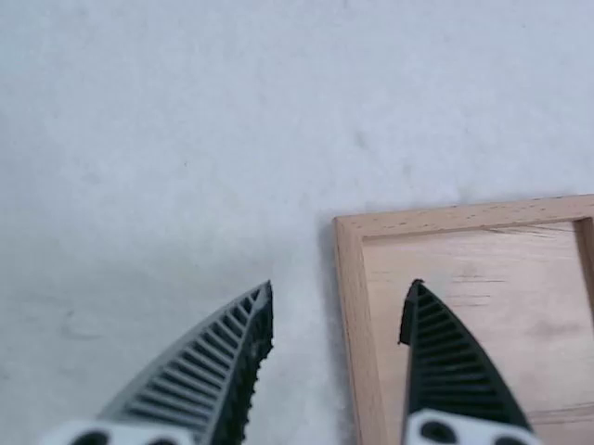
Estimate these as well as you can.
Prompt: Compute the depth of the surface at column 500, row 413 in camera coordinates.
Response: approx. 8.1cm

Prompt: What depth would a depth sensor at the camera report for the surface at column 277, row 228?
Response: approx. 17.6cm

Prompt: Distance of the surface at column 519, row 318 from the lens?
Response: approx. 17.6cm

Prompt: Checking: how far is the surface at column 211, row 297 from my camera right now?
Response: approx. 16.8cm

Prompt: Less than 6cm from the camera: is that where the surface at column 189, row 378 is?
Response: nope

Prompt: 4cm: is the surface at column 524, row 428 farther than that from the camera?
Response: yep

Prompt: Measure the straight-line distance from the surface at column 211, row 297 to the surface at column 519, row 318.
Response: approx. 12.8cm

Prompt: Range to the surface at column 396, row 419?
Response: approx. 16.2cm

